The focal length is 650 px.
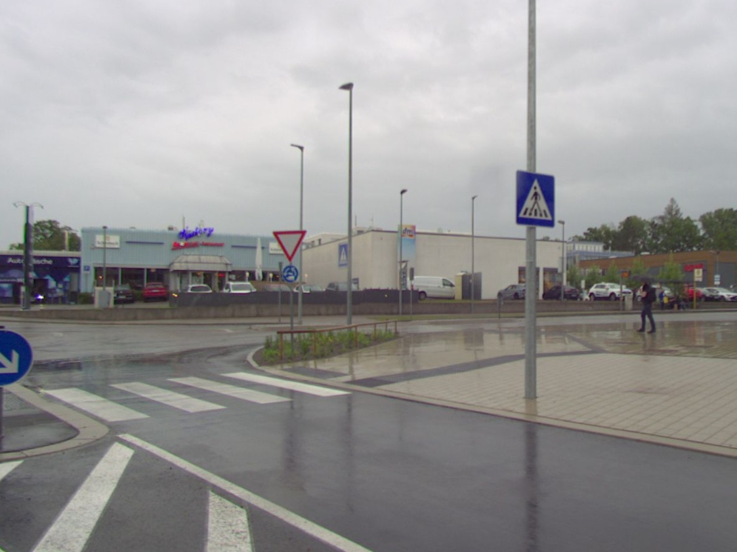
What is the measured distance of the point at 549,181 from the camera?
9035mm

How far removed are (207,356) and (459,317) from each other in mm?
15433

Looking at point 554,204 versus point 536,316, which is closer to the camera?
point 554,204

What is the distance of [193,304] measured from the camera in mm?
40994

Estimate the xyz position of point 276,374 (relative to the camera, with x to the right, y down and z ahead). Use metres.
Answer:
(-1.72, 1.82, 12.74)

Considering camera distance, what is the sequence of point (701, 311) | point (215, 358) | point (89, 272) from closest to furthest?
point (215, 358)
point (701, 311)
point (89, 272)

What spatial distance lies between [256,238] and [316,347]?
151ft

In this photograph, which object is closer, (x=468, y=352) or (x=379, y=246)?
(x=468, y=352)

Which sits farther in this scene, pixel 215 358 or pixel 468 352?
pixel 215 358

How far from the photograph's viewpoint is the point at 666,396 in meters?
8.20

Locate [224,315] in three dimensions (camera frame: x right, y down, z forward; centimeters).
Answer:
(-870, 234, 4141)

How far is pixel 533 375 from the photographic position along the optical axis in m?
10.6

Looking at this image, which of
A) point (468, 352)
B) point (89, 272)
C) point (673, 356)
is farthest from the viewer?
point (89, 272)

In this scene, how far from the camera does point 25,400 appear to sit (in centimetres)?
982

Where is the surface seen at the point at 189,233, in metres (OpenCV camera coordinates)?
(-15.78, -3.70, 60.52)

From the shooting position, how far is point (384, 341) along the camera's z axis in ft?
67.1

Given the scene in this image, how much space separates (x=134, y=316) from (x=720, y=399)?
3663 cm

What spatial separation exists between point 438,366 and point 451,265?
52.7 meters

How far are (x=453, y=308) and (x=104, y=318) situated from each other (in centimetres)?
2197

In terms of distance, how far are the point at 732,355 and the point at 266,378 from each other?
8.72 meters

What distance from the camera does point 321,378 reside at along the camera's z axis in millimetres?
11763

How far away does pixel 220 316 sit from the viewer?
4136 centimetres

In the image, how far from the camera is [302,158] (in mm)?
31176
